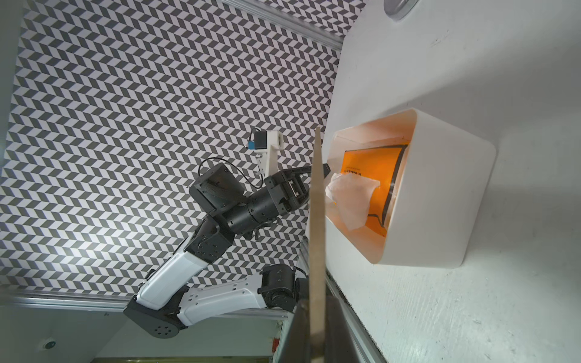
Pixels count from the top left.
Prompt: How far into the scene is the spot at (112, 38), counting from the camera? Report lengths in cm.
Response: 58.1

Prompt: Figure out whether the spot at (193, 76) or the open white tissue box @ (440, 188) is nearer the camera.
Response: open white tissue box @ (440, 188)

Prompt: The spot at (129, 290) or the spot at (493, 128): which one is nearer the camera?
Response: spot at (493, 128)

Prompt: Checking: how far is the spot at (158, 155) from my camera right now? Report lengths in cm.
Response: 63.4

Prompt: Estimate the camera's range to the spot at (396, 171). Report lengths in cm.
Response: 20.2

